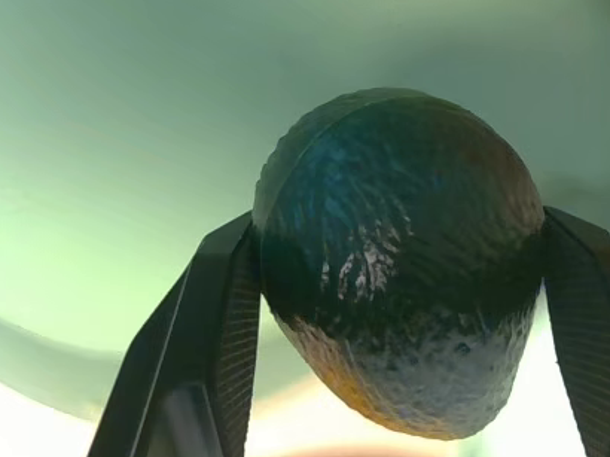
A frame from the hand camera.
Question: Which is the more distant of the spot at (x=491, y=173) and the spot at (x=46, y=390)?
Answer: spot at (x=46, y=390)

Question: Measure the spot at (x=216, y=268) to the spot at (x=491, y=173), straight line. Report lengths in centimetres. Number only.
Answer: 5.0

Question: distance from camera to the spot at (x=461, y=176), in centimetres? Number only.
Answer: 9.7

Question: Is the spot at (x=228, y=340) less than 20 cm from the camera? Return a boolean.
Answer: True

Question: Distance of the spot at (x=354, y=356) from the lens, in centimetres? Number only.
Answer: 10.2

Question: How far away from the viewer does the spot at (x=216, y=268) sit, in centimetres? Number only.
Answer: 10.0

